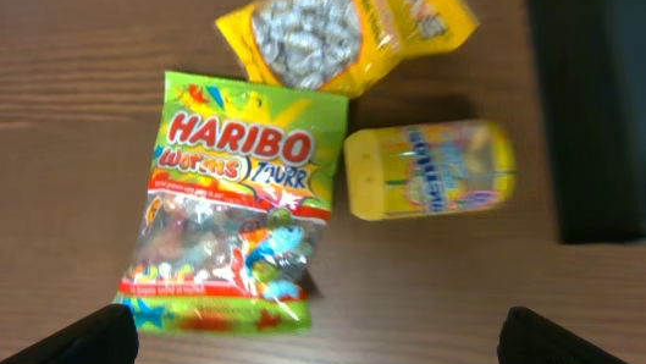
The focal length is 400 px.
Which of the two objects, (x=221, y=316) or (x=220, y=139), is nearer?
(x=221, y=316)

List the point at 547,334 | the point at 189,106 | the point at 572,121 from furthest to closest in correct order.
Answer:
the point at 189,106, the point at 572,121, the point at 547,334

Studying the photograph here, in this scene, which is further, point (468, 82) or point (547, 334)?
point (468, 82)

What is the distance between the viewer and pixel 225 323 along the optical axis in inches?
9.85

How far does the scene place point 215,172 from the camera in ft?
0.883

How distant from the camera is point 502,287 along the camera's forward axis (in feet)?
0.870

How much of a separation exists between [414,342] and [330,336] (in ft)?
0.184

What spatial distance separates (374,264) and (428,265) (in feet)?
0.119

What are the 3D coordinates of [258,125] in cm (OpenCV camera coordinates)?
(-4.5, -3.9, 27.5)

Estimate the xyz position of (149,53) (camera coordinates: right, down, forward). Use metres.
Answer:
(-0.140, -0.104, 0.316)

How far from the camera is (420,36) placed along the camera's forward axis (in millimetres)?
262

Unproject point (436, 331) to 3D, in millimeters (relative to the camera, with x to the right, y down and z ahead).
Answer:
(75, 100, 264)

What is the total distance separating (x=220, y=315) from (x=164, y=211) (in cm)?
8.0

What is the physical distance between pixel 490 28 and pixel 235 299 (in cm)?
26.6

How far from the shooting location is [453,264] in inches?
10.64

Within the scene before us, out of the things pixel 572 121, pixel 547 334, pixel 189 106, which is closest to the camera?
pixel 547 334

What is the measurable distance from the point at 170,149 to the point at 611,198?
276mm

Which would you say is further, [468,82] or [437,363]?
[468,82]

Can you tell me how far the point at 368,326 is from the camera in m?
0.267

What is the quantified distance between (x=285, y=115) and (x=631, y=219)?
205 mm

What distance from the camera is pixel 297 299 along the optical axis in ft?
0.814

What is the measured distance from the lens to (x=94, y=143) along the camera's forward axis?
0.306 m

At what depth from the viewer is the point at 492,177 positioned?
0.738 ft
